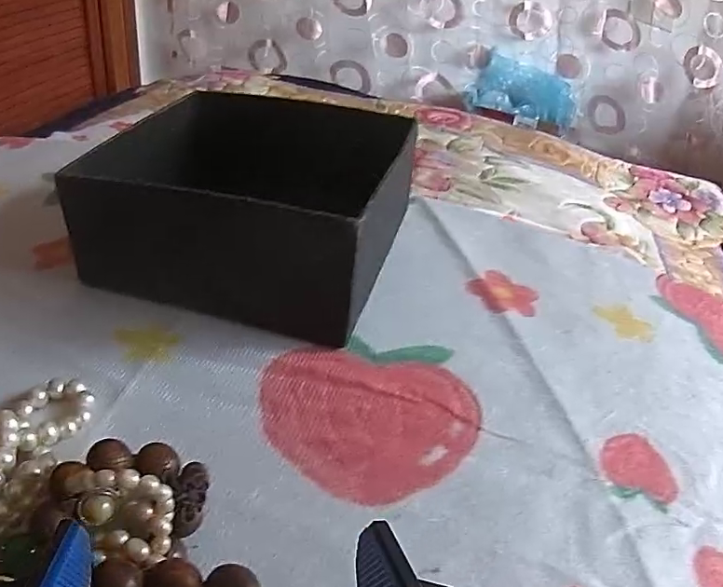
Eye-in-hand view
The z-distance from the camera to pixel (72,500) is 5 in.
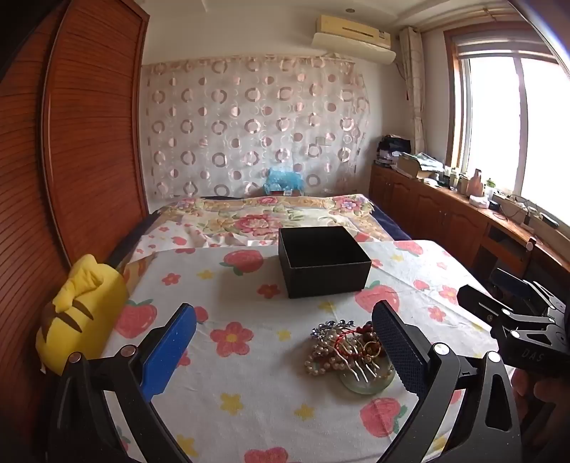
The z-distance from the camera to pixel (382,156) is 81 in.
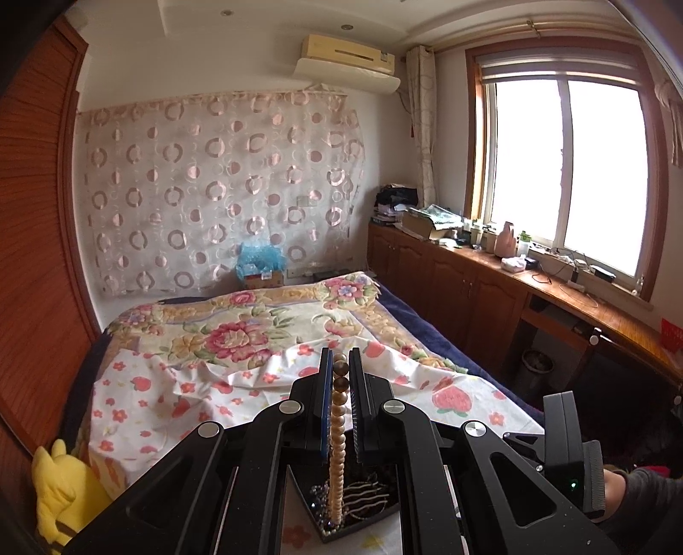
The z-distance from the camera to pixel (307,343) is 39 in.
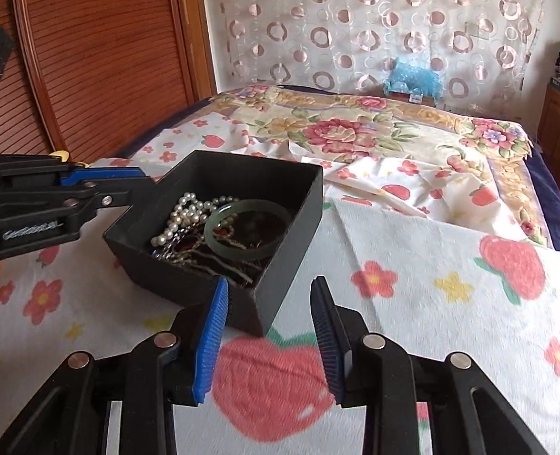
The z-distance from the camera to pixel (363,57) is 65 in.
